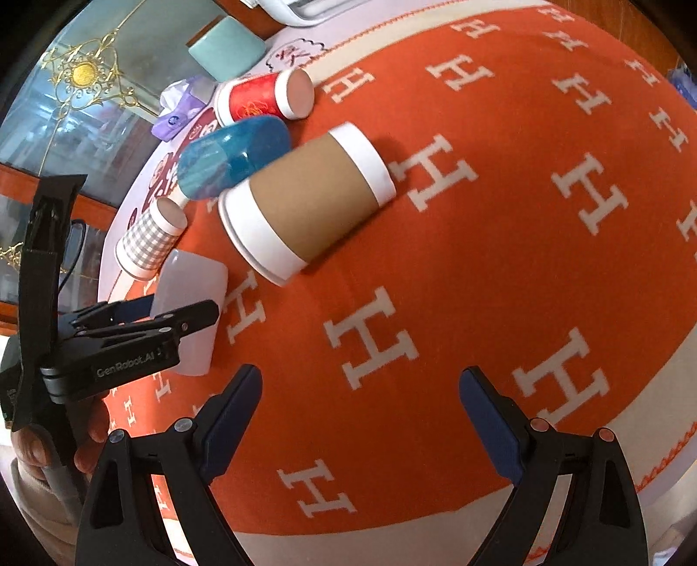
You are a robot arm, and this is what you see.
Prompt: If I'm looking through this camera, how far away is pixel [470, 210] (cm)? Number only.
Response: 14.5

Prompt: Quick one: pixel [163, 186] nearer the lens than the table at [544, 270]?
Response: no

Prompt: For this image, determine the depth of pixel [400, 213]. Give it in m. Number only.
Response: 0.162

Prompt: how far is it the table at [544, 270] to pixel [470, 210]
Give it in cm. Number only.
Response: 5.7

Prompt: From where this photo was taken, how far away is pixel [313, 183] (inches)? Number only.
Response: 4.9

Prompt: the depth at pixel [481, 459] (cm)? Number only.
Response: 11.9

